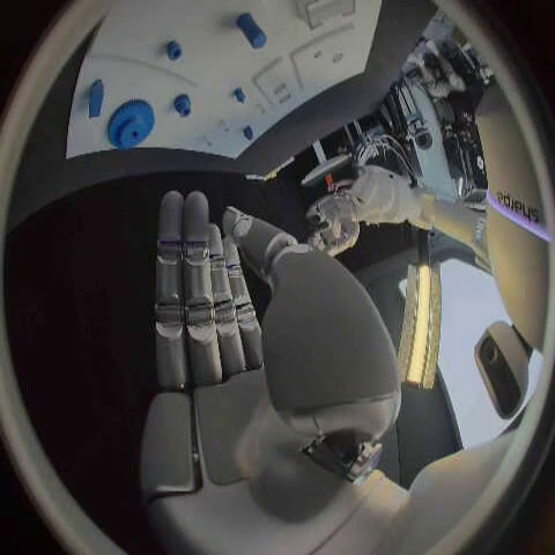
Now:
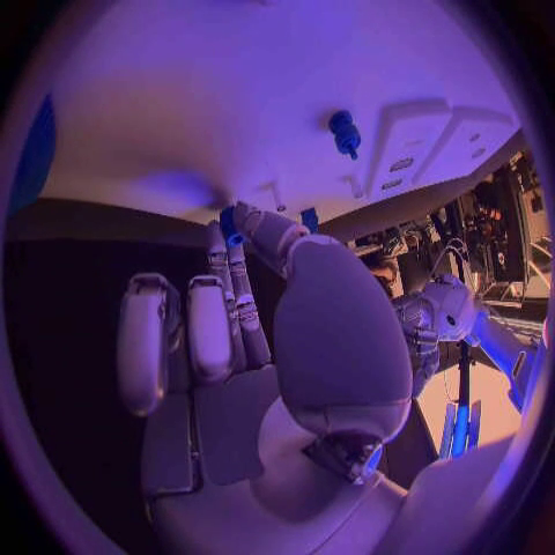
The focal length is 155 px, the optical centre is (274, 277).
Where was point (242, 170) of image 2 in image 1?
[209, 121]
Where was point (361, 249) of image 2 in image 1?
[332, 161]
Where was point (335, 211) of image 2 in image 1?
[265, 124]
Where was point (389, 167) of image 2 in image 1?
[274, 94]
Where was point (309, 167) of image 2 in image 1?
[235, 110]
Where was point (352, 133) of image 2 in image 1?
[241, 96]
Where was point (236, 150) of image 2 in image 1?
[206, 116]
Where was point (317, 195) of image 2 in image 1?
[247, 120]
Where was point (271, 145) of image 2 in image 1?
[217, 110]
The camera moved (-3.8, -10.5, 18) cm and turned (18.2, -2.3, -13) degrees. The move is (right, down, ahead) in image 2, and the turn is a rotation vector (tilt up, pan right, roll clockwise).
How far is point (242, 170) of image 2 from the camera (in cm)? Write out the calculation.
Match in image 1: (209, 121)
Lens distortion: too large to triangulate
Depth ≈ 8.8 cm
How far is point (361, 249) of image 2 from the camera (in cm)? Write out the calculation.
Match in image 1: (332, 161)
Lens distortion: too large to triangulate
Depth ≈ 130.3 cm
